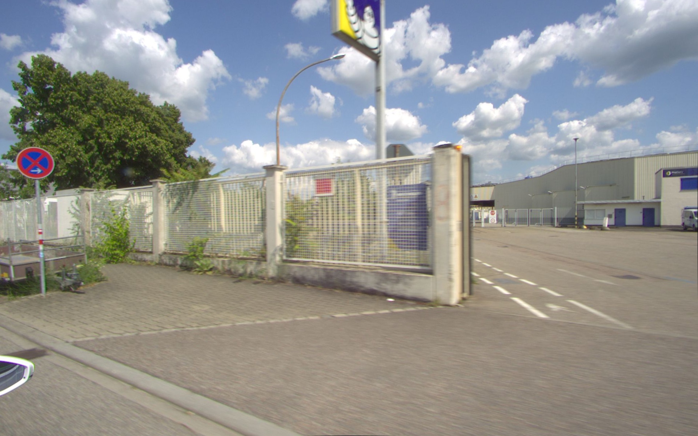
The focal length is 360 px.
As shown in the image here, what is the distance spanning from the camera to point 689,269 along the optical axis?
33.9ft

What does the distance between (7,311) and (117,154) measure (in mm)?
21355

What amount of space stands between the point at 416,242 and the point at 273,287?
297cm

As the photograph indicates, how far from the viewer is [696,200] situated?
37008mm

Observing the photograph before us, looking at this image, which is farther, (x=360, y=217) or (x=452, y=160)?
(x=360, y=217)

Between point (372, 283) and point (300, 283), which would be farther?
point (300, 283)

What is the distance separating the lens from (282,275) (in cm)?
763

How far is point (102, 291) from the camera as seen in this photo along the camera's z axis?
724 cm

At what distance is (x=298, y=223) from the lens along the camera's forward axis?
7.70 metres

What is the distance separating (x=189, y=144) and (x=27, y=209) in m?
20.0

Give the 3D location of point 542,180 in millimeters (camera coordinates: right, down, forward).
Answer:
(42533, -9348, 78771)

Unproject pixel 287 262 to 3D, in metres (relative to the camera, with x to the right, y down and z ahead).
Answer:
(-1.31, 0.78, 7.52)

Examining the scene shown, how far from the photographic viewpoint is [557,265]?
11.6 metres

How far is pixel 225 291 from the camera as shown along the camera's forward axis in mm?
6925

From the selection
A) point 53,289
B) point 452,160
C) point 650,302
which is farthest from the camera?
point 53,289

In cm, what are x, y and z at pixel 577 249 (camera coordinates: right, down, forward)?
(1087, 111, 1698)

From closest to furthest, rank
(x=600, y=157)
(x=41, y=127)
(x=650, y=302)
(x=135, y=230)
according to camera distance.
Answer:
(x=650, y=302), (x=135, y=230), (x=41, y=127), (x=600, y=157)

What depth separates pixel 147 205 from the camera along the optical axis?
11.0 metres

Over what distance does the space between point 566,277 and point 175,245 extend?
10.6m

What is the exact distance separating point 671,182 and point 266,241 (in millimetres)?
46939

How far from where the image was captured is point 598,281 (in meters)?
8.54

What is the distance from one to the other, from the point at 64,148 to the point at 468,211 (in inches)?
1044

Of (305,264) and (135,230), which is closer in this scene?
(305,264)
